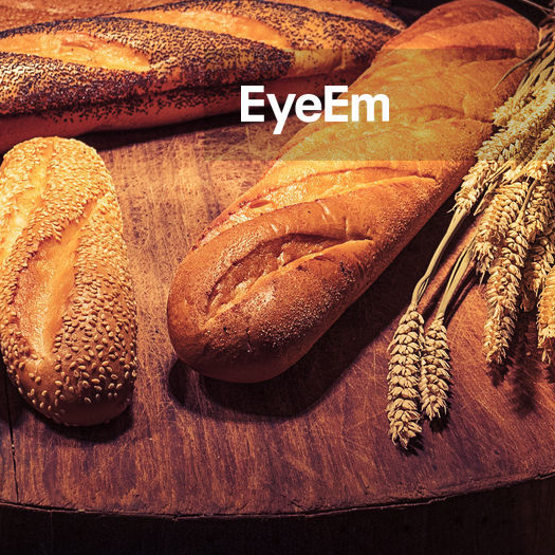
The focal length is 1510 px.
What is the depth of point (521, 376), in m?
0.889
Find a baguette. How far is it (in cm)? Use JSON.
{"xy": [347, 197], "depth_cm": 95.7}
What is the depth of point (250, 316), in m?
0.858
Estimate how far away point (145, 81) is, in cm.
111.8
